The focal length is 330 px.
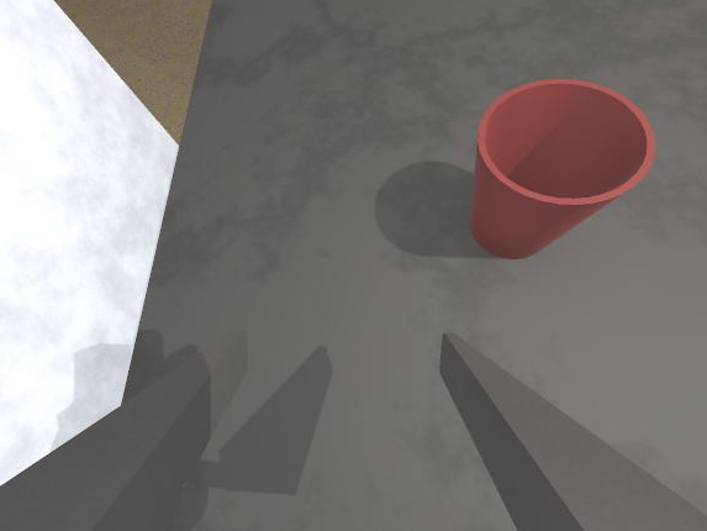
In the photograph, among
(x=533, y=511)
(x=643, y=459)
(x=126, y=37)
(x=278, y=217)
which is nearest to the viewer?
(x=533, y=511)

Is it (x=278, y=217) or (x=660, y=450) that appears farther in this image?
(x=278, y=217)

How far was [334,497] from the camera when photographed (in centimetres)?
17.7

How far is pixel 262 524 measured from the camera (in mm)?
177

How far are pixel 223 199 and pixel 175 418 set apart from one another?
0.746 ft

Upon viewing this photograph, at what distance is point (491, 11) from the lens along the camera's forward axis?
307 mm

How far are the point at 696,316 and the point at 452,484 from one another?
6.41 inches

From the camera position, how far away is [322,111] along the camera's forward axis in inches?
11.36

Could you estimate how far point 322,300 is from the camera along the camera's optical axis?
22.2 centimetres

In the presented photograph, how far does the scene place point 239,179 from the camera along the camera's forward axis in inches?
10.71

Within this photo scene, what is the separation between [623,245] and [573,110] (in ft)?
0.307

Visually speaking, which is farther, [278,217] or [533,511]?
[278,217]

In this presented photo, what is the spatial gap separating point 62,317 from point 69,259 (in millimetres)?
78

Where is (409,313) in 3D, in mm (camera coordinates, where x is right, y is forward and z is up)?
(34, 211, -30)

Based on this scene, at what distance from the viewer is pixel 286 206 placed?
255mm

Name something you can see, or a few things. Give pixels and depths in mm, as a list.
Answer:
- cup (553, 159): 197 mm

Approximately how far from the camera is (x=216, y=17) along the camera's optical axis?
0.365 metres

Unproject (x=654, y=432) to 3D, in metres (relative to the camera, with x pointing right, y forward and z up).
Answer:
(0.151, 0.171, -0.084)
